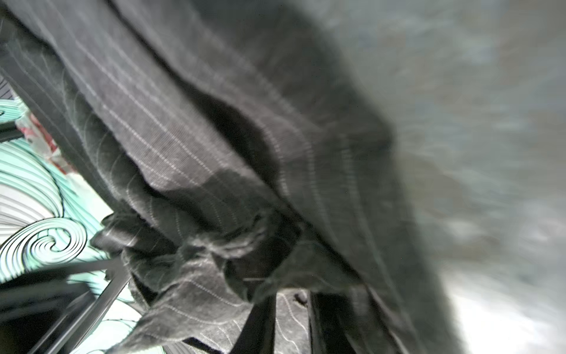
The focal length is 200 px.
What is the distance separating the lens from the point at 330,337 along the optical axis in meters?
0.060

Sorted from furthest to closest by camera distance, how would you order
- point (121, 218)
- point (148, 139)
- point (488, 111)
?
point (121, 218) → point (148, 139) → point (488, 111)

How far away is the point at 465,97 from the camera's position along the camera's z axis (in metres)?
0.043

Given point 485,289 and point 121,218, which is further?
point 121,218

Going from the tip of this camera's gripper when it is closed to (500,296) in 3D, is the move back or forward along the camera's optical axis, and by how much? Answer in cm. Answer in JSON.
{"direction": "back", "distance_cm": 3.7}

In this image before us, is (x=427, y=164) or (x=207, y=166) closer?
(x=427, y=164)

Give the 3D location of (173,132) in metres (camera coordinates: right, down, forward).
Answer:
(-0.044, -0.015, 0.076)

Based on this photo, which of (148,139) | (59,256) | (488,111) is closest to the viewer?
(488,111)

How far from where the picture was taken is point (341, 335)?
0.201 ft

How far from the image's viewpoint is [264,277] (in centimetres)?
8.7

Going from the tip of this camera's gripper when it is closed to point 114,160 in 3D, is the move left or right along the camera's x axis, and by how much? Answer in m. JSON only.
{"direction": "left", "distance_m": 0.087}

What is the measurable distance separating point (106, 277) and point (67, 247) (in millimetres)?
564

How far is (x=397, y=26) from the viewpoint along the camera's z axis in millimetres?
44

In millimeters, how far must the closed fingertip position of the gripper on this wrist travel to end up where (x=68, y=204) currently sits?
734

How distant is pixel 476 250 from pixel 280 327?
0.104 meters

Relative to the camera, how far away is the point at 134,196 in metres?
0.103

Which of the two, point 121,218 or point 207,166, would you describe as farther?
point 121,218

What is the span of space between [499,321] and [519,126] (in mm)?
58

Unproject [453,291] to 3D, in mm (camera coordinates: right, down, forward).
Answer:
(53, 36, 65)

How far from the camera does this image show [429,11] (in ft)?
0.133

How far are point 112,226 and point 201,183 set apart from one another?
0.072m

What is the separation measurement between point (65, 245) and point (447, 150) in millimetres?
795

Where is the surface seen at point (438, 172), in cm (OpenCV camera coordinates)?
(3.9, -0.1, 5.2)

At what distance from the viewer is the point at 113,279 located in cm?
16.2

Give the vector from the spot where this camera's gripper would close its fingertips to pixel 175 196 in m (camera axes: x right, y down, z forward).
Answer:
(-0.058, -0.040, 0.009)

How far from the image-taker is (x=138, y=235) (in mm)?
119

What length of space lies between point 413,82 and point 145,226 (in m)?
0.144
